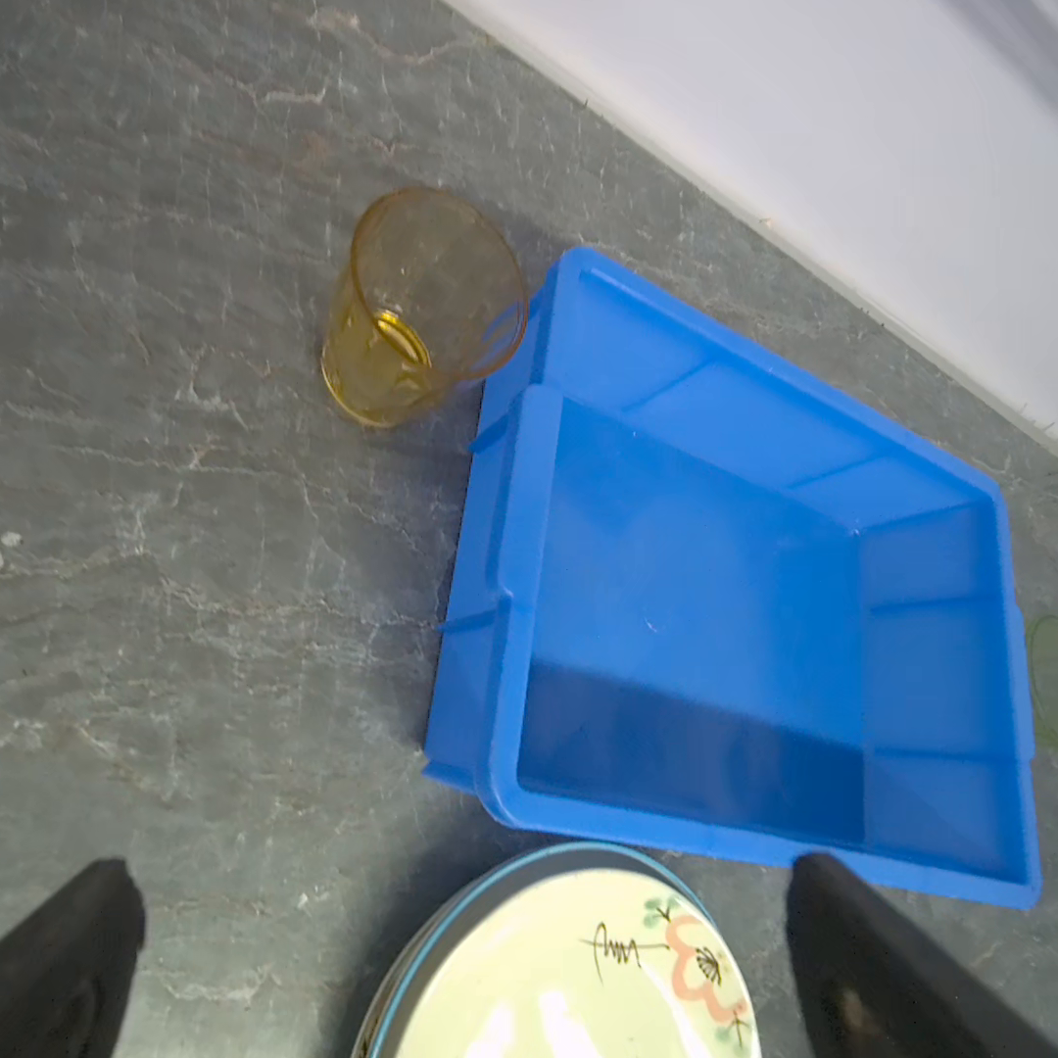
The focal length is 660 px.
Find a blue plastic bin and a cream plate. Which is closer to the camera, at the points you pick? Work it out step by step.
Blue plastic bin: pixel (733, 665), depth ≈ 43.0 cm
Cream plate: pixel (563, 1000), depth ≈ 30.7 cm
Depths: 30.7 < 43.0
Closer: cream plate
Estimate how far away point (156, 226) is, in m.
0.330
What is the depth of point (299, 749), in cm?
30.9
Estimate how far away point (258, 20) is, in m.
0.381
